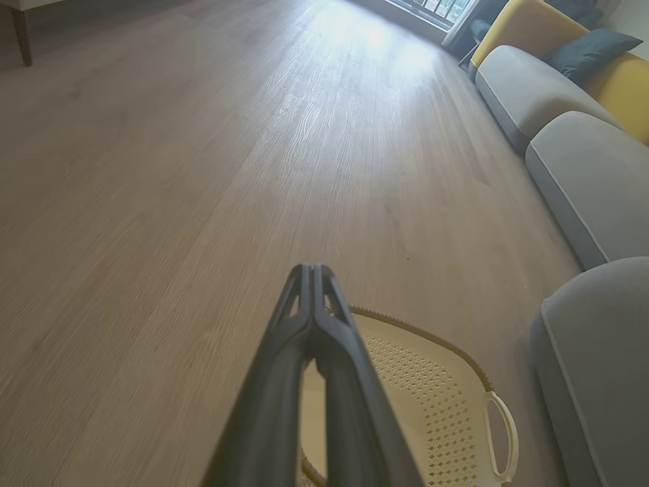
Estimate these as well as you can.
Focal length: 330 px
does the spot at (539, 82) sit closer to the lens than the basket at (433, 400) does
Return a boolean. false
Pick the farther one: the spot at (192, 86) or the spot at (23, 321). the spot at (192, 86)
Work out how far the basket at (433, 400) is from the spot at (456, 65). 2958 millimetres
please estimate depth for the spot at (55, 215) 572 millimetres
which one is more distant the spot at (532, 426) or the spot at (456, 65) the spot at (456, 65)
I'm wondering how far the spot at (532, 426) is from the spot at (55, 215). 988 millimetres
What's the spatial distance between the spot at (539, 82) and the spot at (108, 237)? 2070 millimetres
